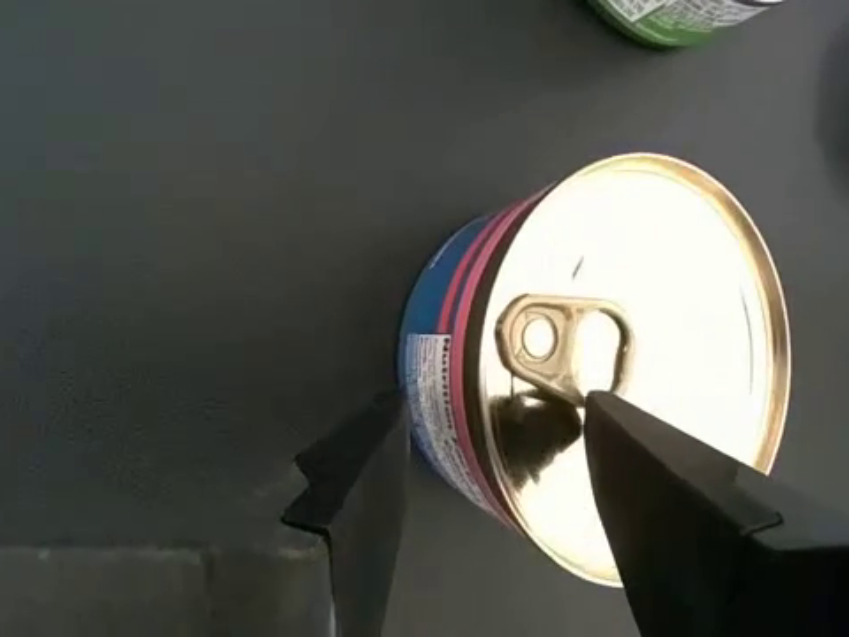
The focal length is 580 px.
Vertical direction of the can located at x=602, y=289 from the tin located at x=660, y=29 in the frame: down
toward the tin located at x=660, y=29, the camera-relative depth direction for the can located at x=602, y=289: farther
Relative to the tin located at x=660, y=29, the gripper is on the left.
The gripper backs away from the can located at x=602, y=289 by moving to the left.
